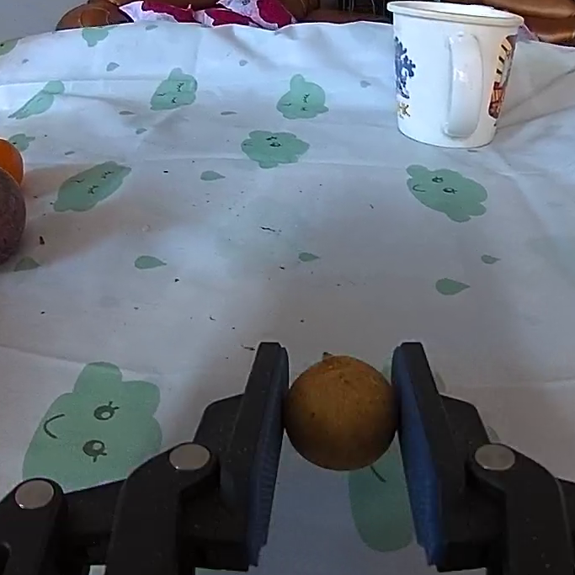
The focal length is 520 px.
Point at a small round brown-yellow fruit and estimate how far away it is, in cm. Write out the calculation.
Pixel: (343, 415)
Edges: (293, 380), (388, 448)
Span in pixels = √((388 - 293)² + (448 - 380)²) = 117 px
Real span ≈ 2.4 cm
Depth = focal length · real span / span in pixels = 520 · 2.4 / 117 = 10.7 cm
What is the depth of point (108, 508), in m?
0.07
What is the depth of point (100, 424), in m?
0.14
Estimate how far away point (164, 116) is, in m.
0.39
